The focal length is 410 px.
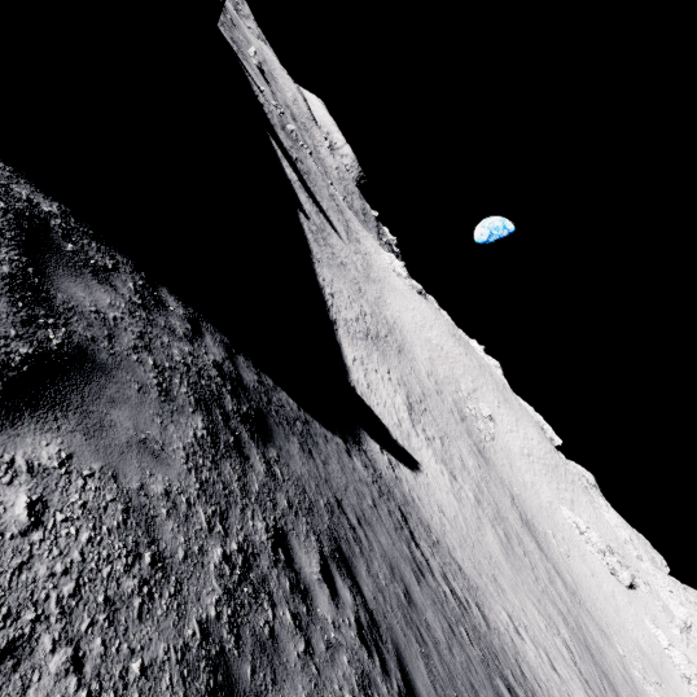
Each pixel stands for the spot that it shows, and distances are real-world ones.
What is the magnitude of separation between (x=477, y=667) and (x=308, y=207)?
58574 mm

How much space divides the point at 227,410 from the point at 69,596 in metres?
3.70

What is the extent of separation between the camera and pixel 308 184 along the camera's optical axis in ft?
228

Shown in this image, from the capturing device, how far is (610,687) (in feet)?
104

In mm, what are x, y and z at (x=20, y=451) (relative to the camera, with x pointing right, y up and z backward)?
(-1841, -580, -2214)

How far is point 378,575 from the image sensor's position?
7819 millimetres

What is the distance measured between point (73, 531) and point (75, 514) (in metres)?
0.11

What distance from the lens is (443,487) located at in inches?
1296

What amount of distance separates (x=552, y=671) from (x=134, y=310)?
1078 inches

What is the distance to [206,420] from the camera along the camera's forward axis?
477 cm

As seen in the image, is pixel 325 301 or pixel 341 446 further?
pixel 325 301

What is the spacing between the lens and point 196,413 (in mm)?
4607

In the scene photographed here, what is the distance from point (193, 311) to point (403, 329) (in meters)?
60.2

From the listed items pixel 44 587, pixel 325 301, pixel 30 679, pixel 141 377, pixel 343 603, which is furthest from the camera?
pixel 325 301

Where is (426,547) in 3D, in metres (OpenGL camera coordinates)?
(3.32, -8.53, -17.66)

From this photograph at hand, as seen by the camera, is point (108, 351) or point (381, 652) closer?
point (108, 351)

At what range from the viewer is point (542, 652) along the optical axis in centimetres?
2263

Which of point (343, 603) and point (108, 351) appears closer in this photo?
point (108, 351)

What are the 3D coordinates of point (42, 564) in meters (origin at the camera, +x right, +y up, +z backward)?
(-1.53, -1.08, -1.96)

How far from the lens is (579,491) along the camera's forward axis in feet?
237

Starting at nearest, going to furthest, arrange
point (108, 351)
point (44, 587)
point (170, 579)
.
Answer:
point (44, 587) < point (170, 579) < point (108, 351)

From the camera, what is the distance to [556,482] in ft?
224

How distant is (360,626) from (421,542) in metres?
13.3
